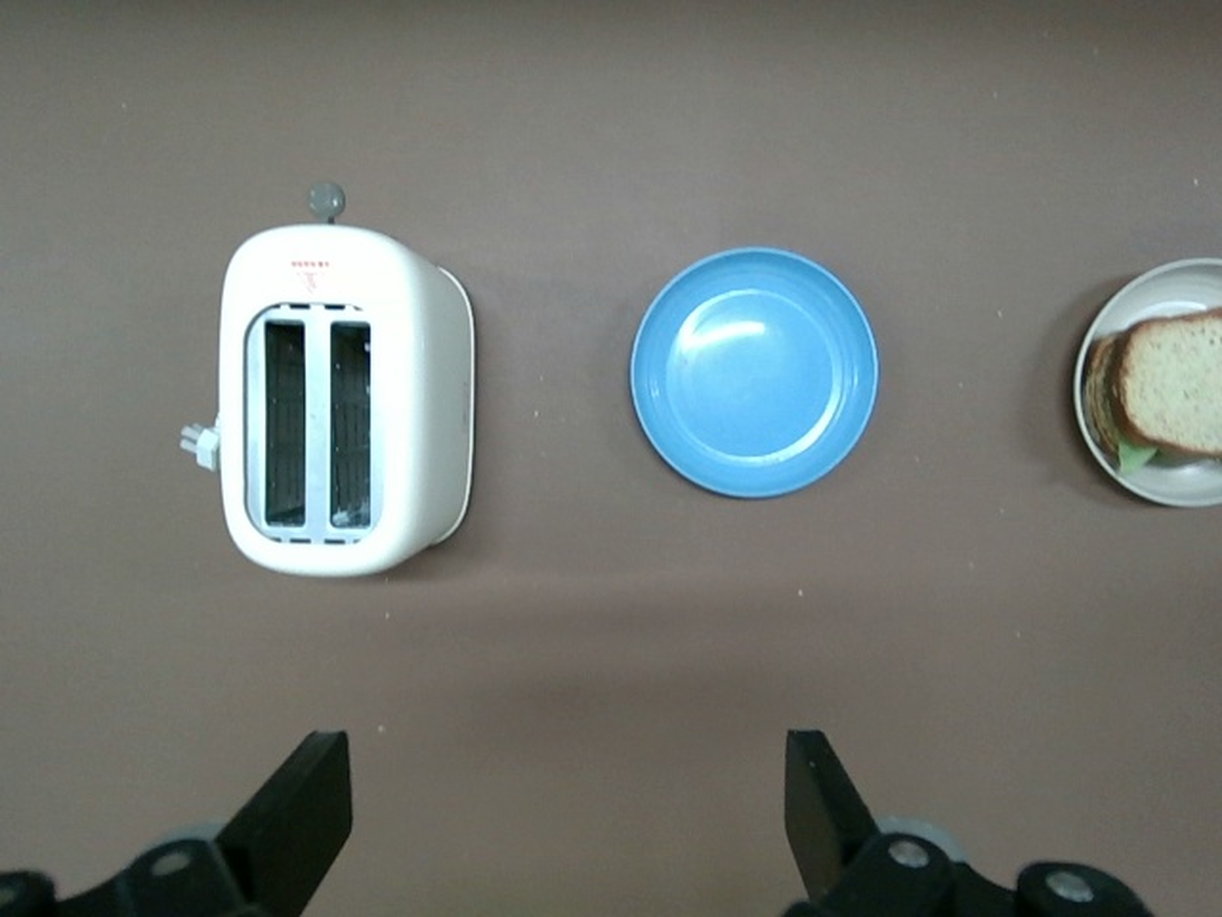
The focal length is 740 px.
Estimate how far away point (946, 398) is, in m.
0.617
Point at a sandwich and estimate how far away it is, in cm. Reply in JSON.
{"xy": [1152, 381], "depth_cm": 55.5}
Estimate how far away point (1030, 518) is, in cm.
62.4
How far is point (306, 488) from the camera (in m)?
0.460
